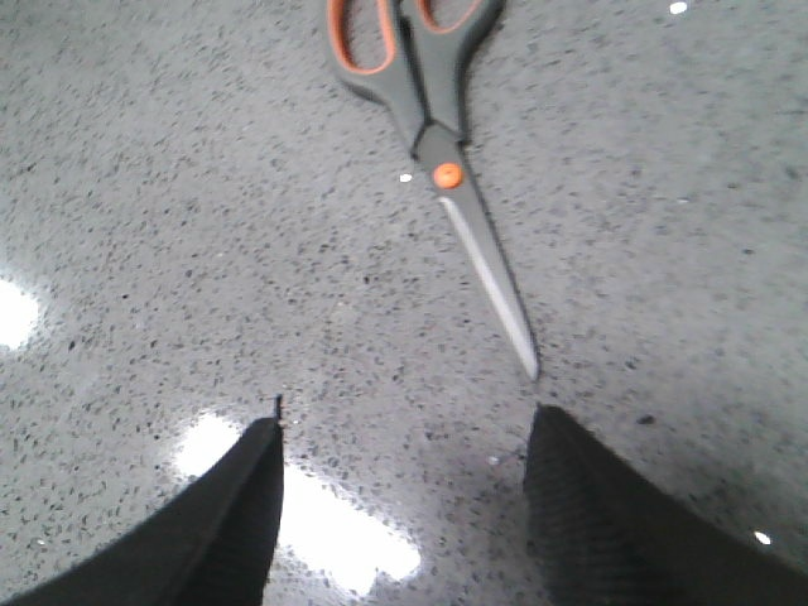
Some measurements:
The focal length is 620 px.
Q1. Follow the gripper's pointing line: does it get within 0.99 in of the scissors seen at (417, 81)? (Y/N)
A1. N.

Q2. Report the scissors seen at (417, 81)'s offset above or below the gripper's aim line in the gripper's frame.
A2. The gripper should go 2.4 in up.

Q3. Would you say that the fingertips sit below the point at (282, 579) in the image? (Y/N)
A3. N.

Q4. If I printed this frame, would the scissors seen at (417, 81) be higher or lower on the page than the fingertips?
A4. The scissors seen at (417, 81) is higher in the frame.

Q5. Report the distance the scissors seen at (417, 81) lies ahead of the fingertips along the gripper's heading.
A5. It's 6.4 in.

